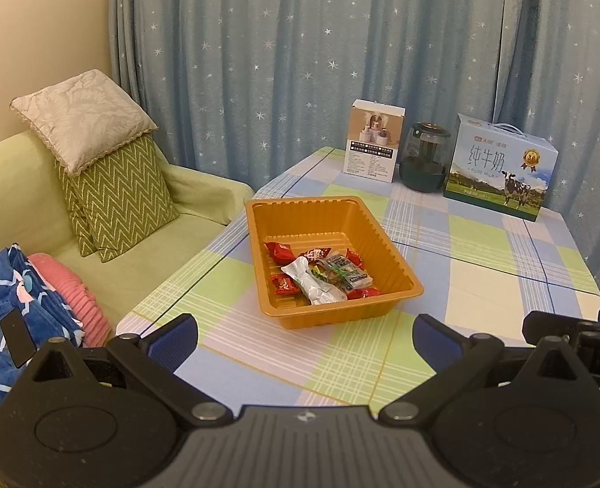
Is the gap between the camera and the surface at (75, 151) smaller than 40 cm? no
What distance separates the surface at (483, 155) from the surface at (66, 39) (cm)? around 159.3 cm
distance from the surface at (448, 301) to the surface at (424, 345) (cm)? around 41.4 cm
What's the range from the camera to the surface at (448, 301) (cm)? around 48.8 cm
